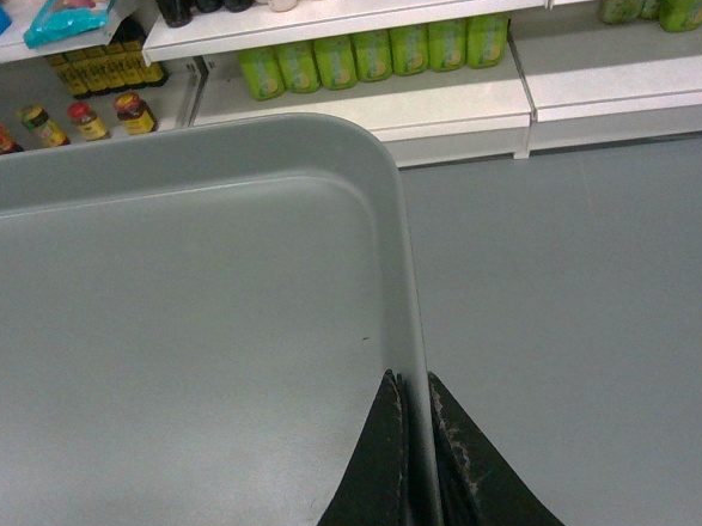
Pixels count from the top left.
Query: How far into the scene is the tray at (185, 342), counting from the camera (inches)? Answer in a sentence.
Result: From the lens, the tray at (185, 342) is about 4.8 inches away.
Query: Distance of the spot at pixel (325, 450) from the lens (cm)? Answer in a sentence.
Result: In camera coordinates, the spot at pixel (325, 450) has a depth of 10.1 centimeters.
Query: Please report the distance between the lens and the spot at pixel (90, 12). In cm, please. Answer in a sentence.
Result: Along the camera's viewing axis, the spot at pixel (90, 12) is 102.5 centimeters out.
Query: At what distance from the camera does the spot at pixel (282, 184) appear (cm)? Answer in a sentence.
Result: Seen from the camera, the spot at pixel (282, 184) lies at a depth of 14.8 centimeters.
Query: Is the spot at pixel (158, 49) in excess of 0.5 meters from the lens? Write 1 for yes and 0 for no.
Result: 1
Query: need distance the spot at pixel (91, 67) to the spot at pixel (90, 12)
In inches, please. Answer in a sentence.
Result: The direct distance between the spot at pixel (91, 67) and the spot at pixel (90, 12) works out to 18.1 inches.
